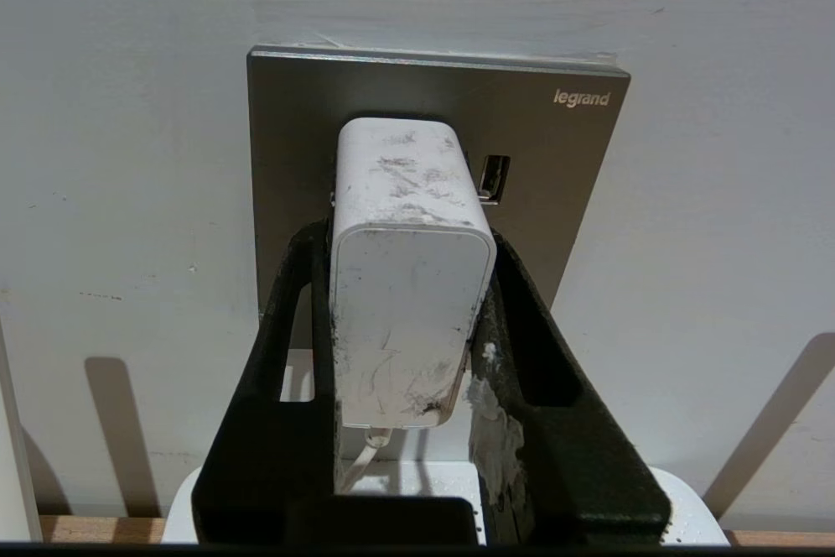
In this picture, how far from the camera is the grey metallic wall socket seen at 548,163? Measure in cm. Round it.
14
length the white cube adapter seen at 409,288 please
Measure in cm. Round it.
7
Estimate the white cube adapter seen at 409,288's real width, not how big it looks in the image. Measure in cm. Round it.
3
